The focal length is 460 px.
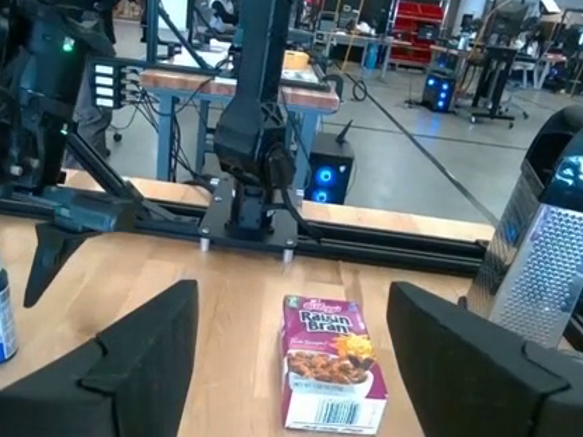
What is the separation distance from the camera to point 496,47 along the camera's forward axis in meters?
5.292

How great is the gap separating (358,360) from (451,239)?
0.360 metres

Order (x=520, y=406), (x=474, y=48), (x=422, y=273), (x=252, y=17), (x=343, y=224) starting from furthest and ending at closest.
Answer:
(x=474, y=48)
(x=343, y=224)
(x=422, y=273)
(x=252, y=17)
(x=520, y=406)

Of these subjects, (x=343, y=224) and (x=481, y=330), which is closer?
(x=481, y=330)

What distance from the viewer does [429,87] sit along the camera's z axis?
5655 mm

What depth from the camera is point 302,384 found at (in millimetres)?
338

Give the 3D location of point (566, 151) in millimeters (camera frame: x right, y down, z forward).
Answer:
(212, -52, 369)

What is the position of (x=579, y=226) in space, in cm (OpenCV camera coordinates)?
(22.8, 0.7, 38.0)

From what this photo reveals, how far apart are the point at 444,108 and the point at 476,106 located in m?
0.373

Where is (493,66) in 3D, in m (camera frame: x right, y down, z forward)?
(2.307, -1.740, 5.431)

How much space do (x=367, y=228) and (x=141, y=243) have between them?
0.315 metres

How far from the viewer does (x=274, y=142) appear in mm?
541

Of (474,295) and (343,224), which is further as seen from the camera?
(343,224)

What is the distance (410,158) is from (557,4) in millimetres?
2592

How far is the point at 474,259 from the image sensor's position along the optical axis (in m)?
0.626

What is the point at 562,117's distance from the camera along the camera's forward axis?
426 mm

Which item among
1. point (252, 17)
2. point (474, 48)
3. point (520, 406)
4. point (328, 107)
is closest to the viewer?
point (520, 406)

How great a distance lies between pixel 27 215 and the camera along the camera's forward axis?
1.900ft

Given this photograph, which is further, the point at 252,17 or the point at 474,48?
the point at 474,48

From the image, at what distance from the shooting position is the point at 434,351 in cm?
8.6

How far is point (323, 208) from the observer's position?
75.1 centimetres

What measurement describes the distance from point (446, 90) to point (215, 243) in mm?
5584

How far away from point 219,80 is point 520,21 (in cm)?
464.9
